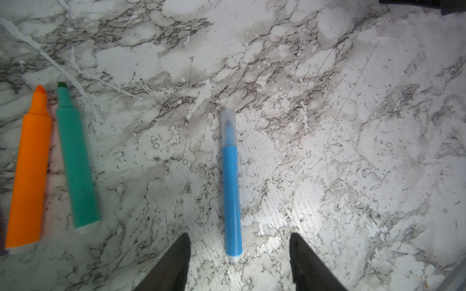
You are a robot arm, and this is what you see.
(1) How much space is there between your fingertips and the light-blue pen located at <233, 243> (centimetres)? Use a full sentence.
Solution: The straight-line distance between the gripper tips and the light-blue pen located at <233, 243> is 5.8 cm.
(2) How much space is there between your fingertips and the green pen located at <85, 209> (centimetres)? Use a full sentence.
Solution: The straight-line distance between the gripper tips and the green pen located at <85, 209> is 12.6 cm.
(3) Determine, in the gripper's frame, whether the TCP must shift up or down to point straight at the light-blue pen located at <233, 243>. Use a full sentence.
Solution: For pointing at the light-blue pen located at <233, 243>, the required vertical shift in the tool frame is down.
